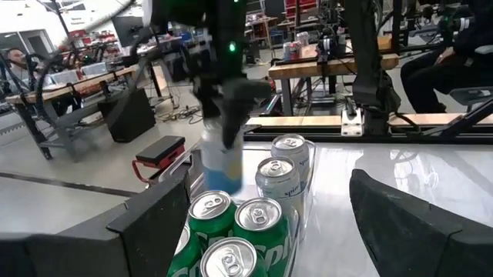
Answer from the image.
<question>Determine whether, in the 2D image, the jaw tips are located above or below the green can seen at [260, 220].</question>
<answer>Above.</answer>
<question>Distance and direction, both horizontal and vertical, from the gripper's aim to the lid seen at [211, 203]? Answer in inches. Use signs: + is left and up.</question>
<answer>[2.2, -4.9]</answer>
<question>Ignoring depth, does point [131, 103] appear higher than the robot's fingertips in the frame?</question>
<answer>Yes.</answer>
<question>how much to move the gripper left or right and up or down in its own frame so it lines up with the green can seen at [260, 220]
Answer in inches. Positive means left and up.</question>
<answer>[-0.1, -4.7]</answer>
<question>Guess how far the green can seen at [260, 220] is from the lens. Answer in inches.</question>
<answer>10.8</answer>
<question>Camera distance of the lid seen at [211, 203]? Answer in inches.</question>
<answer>12.3</answer>
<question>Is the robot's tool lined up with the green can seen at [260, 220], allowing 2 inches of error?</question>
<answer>No.</answer>
